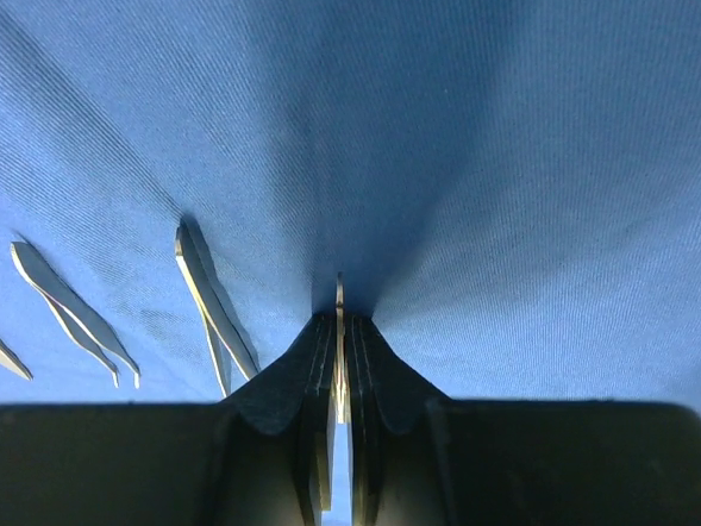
From the thin silver blade near x=339, y=323 to the spot at x=488, y=116 it is 7.2 cm.
Relative to the camera, the spot at x=495, y=93 sits at a depth of 7.5 cm.
The distance between the lens and the thin silver blade near x=339, y=323 is 13.1 cm.
Of the spot at x=120, y=230 and the spot at x=99, y=417, the shallower in depth is the spot at x=99, y=417.
From the camera's viewpoint, the closer of the spot at x=35, y=324 and the spot at x=488, y=116 is the spot at x=488, y=116.
Of the spot at x=494, y=487 and the spot at x=280, y=235, the one sitting further away is the spot at x=280, y=235.
